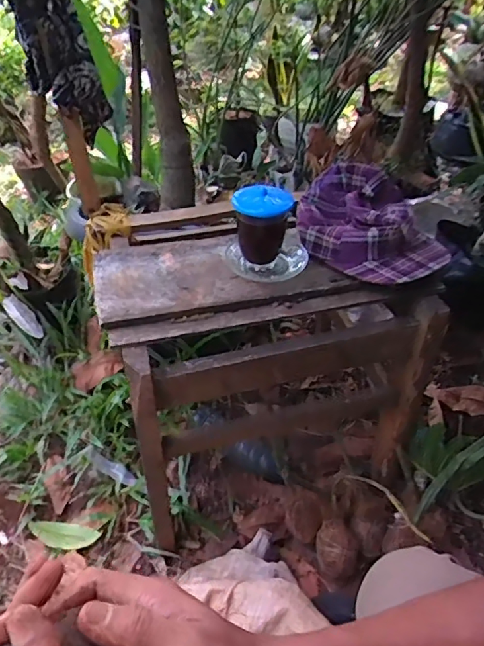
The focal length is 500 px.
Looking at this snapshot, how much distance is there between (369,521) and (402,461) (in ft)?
0.377

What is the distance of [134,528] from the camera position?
36.27 inches

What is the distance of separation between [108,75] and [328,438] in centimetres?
105.6

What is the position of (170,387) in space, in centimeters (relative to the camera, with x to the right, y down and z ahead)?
(-9.2, 8.3, 64.8)

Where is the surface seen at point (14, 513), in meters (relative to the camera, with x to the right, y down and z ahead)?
(-0.419, 0.351, 0.926)

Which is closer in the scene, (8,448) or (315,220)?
(315,220)

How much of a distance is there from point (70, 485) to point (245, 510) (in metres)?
0.339

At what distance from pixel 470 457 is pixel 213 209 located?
2.012 ft

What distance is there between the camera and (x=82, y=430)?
3.477 feet

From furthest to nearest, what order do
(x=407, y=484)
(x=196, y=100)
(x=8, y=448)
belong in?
(x=196, y=100) → (x=8, y=448) → (x=407, y=484)

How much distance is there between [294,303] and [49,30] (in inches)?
19.00

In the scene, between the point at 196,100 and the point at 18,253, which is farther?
the point at 196,100

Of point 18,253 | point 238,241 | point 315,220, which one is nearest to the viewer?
point 238,241

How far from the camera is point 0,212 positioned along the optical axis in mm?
1118

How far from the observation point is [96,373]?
114.8cm

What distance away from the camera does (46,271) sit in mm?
1294

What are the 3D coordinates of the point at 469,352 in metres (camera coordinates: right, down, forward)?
(0.613, 0.079, 1.359)

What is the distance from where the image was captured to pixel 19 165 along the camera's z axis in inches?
81.88

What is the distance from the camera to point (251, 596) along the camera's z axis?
73.8 cm

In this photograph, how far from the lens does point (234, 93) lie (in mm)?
2078

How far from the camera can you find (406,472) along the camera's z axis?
0.882m

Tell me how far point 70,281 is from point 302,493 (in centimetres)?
79.5

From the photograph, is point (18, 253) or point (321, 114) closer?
point (18, 253)
